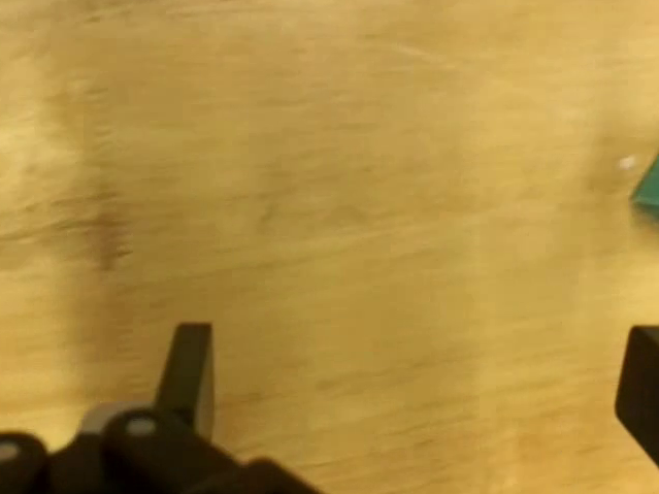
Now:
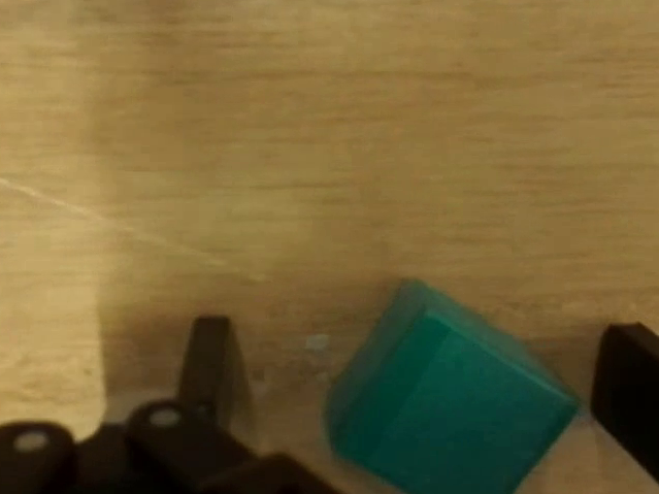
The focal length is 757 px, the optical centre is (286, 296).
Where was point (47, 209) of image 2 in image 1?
[480, 82]
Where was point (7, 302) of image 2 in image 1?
[450, 144]
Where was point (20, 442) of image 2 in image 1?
on the gripper
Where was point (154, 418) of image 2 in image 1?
on the gripper
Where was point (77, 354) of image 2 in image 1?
[489, 177]
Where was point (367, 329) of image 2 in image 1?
out of view
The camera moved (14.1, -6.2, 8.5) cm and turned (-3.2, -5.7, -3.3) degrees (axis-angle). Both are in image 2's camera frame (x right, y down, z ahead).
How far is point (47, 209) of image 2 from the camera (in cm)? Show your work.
In image 1: (480, 82)
Lens distortion: small
With the camera's turn undone = (480, 82) rotated by (3.2, 5.7, 3.3) degrees = (581, 42)
Shift in x = 581 - 47 = 534 px
Pixels from centre = 581 - 286 = 295 px
Depth = (focal length * move right - pixels from centre * move ahead) / shift = (757 * 14.1 - 295 * 8.5) / 534 = (10673.7 - 2507.5) / 534 = 8166.2 / 534 = 15.3 cm
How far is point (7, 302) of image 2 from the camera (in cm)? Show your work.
In image 1: (450, 144)
Lens distortion: small
With the camera's turn undone = (450, 144) rotated by (3.2, 5.7, 3.3) degrees = (544, 107)
Shift in x = 544 - 7 = 537 px
Pixels from centre = 544 - 286 = 258 px
Depth = (focal length * move right - pixels from centre * move ahead) / shift = (757 * 14.1 - 258 * 8.5) / 537 = (10673.7 - 2193) / 537 = 8480.7 / 537 = 15.8 cm
